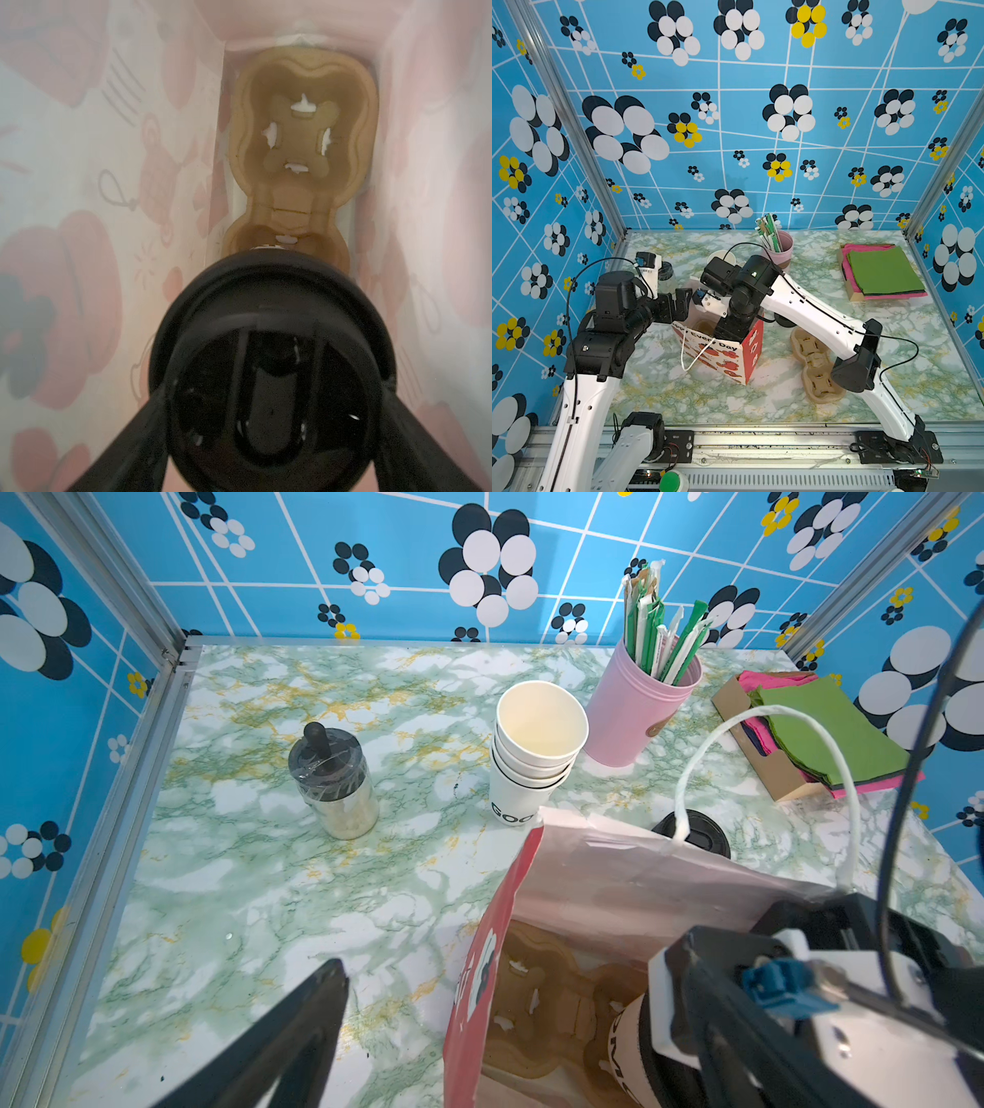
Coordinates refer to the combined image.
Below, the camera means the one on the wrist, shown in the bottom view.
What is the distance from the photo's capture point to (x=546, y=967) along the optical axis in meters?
0.336

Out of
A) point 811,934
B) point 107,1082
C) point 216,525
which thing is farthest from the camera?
point 216,525

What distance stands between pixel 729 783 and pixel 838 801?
20.0 cm

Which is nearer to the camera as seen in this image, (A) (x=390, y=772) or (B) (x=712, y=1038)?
(B) (x=712, y=1038)

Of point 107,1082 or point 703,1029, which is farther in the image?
point 107,1082

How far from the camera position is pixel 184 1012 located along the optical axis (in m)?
0.294

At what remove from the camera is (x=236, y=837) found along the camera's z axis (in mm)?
369

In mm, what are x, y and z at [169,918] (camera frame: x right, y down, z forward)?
(-324, 125, 324)

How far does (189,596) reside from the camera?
1.542 feet

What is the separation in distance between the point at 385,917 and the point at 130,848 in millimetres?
264

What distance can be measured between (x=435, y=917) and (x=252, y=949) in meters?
0.171

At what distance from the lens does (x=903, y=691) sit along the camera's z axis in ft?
2.129

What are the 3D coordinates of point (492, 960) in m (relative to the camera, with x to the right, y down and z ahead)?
(-0.009, 0.071, 0.142)

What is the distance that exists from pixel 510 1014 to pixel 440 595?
539mm

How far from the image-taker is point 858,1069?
104 mm

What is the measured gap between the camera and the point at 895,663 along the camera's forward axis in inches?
25.91

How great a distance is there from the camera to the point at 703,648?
2.361ft
